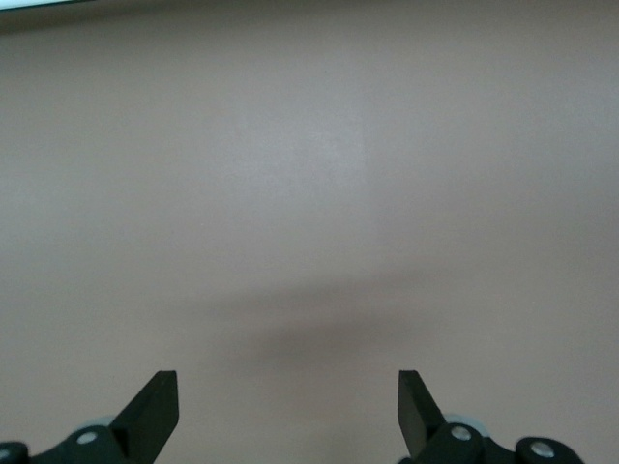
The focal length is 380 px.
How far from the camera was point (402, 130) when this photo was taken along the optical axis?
58.2 centimetres

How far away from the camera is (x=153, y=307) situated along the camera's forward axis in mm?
606

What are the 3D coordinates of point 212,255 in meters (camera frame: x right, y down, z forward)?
(-0.160, 0.031, 0.599)

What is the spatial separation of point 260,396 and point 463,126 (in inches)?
21.36

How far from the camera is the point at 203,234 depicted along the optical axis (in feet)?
1.958

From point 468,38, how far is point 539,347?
0.504 meters

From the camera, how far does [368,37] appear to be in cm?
57.1

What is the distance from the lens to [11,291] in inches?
23.86

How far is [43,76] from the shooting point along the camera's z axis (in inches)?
22.81

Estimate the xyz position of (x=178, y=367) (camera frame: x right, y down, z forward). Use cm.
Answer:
(-22.0, 21.6, 61.3)

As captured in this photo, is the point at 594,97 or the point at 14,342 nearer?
the point at 594,97

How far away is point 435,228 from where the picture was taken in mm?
593

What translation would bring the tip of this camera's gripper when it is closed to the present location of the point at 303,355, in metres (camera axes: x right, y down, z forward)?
(-0.005, 0.132, 0.445)

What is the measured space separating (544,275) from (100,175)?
0.726 m

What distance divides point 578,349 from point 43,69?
3.158ft

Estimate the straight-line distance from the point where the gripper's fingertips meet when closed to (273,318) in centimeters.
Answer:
45.0

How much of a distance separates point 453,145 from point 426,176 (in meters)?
0.063

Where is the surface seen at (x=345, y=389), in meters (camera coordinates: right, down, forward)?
(0.055, 0.251, 0.614)

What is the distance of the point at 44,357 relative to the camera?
61.4cm

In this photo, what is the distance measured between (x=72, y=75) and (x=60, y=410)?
54.5 centimetres

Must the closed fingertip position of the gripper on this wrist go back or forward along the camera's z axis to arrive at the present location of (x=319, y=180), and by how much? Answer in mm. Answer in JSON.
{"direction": "forward", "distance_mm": 424}

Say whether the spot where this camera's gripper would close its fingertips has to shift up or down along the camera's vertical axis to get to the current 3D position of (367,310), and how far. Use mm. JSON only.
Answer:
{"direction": "down", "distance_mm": 58}

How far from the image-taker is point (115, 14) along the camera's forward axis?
1.874ft

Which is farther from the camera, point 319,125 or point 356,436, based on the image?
point 356,436
